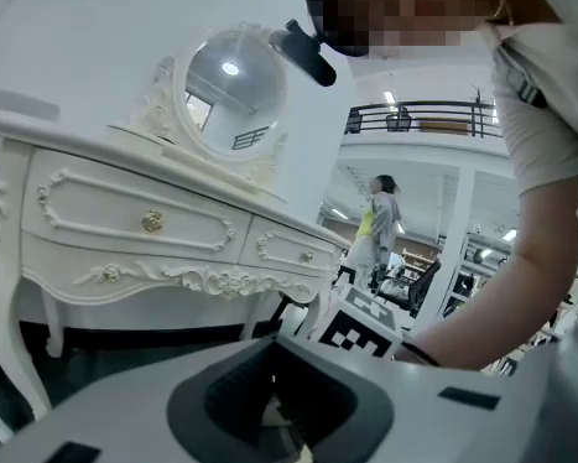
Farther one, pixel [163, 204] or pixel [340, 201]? Farther: pixel [340, 201]
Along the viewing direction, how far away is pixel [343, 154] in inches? Somewhere near 134.7in.
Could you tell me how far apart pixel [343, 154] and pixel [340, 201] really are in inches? Roughly 84.0in in a straight line.
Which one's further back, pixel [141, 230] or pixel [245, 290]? Pixel [245, 290], by depth.
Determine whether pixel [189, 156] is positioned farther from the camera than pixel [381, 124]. No.
